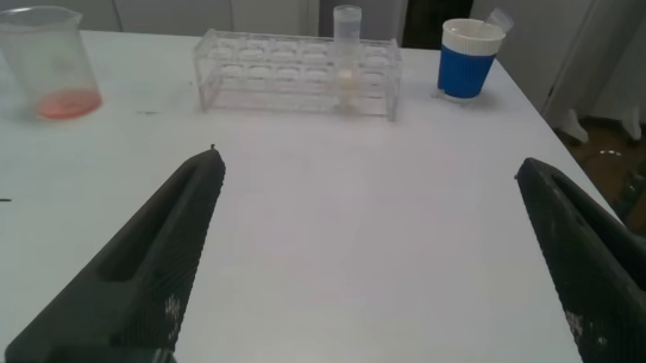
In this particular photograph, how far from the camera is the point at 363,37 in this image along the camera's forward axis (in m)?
1.258

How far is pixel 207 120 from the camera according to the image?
0.462 meters

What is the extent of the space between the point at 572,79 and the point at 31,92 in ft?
5.727

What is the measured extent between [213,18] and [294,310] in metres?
1.296

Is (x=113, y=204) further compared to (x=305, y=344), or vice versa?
(x=113, y=204)

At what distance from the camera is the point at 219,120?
1.516ft

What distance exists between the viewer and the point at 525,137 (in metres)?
0.452

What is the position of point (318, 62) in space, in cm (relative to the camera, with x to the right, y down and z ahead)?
(-0.5, -14.7, 47.7)

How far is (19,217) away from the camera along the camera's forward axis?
13.32 inches

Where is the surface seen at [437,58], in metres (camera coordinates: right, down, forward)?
(0.188, -0.201, 0.627)

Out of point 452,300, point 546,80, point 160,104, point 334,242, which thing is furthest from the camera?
point 546,80

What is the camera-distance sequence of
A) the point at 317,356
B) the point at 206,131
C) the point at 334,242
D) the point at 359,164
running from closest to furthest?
the point at 317,356, the point at 334,242, the point at 359,164, the point at 206,131

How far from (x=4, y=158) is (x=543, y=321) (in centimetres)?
51.3

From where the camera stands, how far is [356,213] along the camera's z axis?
35.0cm

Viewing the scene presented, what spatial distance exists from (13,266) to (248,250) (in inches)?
6.92

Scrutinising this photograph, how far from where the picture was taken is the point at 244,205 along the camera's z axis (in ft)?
1.164

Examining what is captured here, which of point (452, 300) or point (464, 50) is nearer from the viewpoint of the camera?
point (452, 300)

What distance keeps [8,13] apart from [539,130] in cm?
61.5

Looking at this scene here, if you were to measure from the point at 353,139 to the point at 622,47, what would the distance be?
177.8cm

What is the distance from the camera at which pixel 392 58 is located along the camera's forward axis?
0.467 metres

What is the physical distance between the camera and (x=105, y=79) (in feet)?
1.766

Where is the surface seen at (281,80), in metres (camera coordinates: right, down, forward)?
(-0.049, -0.121, 0.466)

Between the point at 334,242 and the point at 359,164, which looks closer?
the point at 334,242
